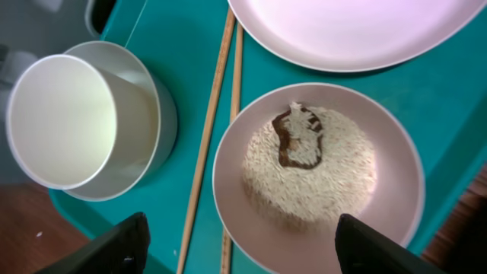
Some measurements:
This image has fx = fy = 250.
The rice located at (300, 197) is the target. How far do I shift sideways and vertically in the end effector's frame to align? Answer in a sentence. The alignment correction needed for the rice located at (300, 197) in the gripper's frame is 0.042 m right and 0.044 m down.
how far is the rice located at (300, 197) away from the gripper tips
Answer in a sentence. From the fingertips, the distance to the rice located at (300, 197) comes to 0.095 m.
